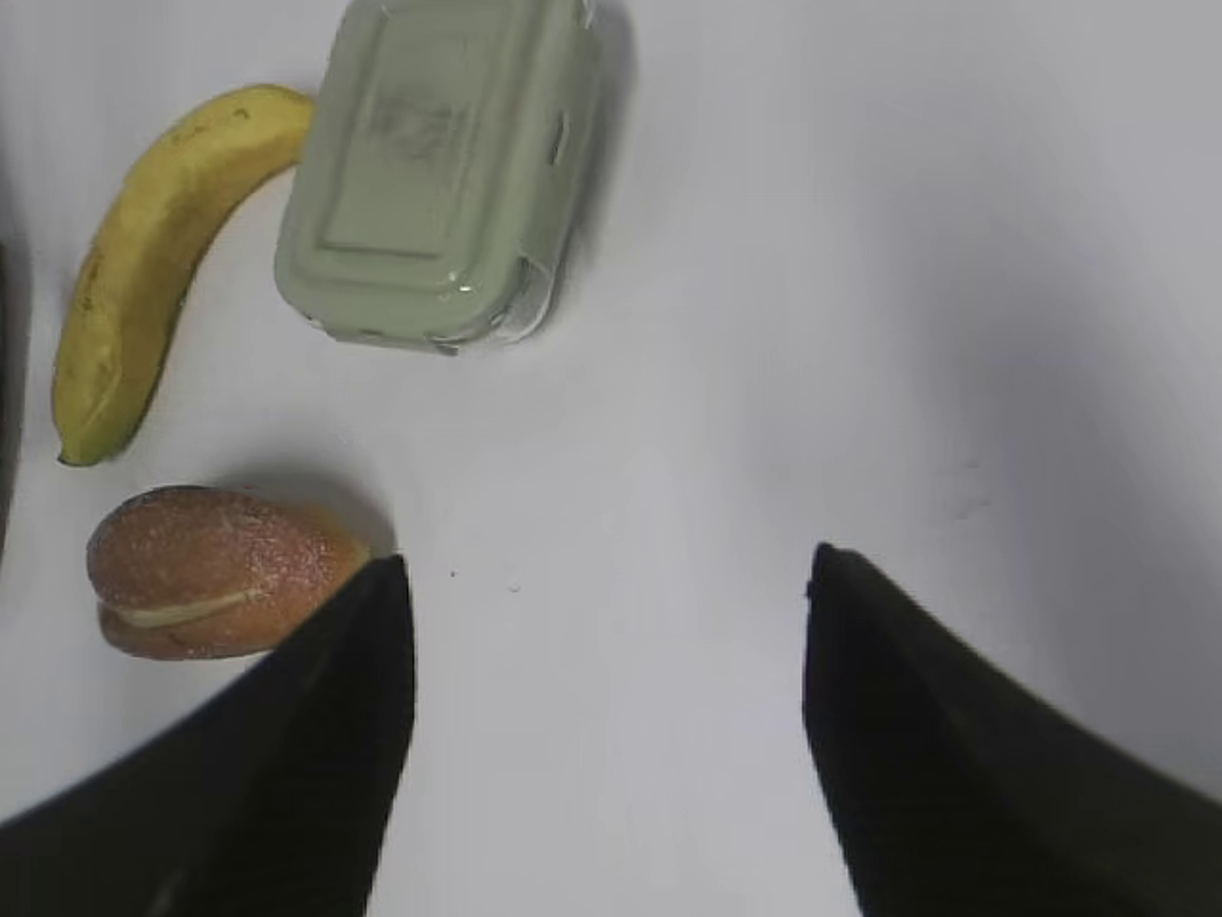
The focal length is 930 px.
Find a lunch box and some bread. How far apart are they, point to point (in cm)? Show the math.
Lunch box: pixel (442, 161), depth ≈ 31.6 cm
Bread: pixel (212, 570), depth ≈ 32.0 cm
Offset across the image ≈ 15.8 cm
Depth offset = 32.0 - 31.6 = 0.4 cm
Straight-line distance = sqrt(offset across the image^2 + depth offset^2) = sqrt(15.8^2 + 0.4^2) = 15.8 cm
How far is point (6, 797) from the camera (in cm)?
40.7
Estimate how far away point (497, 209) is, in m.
0.304
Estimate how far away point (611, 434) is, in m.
0.335
